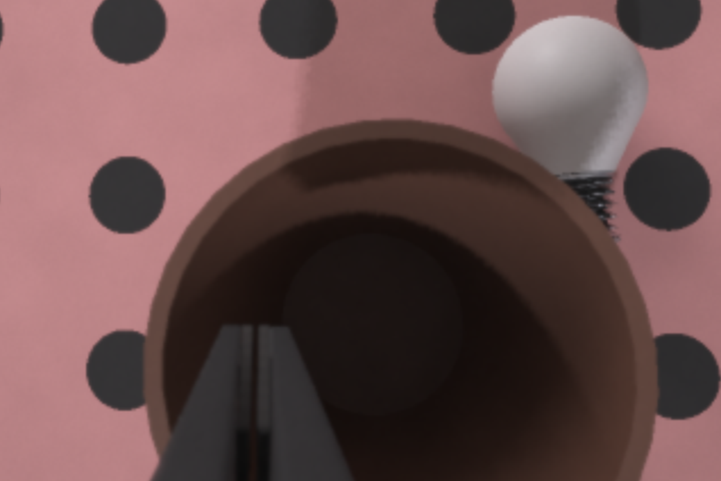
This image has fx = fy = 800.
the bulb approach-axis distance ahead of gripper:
8.7 cm
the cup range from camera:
21.1 cm
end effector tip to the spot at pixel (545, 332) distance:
7.1 cm
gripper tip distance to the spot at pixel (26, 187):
14.2 cm
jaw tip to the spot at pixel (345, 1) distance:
14.4 cm
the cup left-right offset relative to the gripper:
right: 4.5 cm
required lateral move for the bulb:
right
